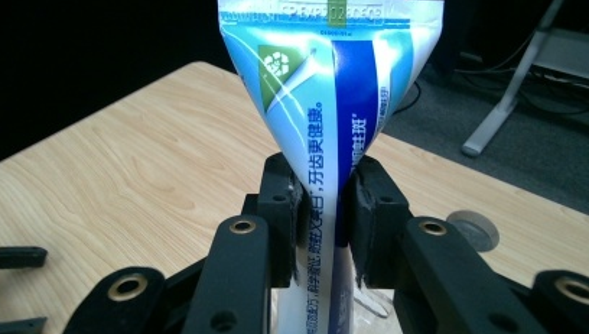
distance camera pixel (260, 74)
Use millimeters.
80
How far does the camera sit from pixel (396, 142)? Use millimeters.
411
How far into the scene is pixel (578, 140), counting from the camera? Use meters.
1.316
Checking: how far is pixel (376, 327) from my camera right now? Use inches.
7.1
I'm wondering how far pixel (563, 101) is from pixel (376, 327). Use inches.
73.6
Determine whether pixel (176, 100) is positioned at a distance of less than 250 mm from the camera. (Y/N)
N
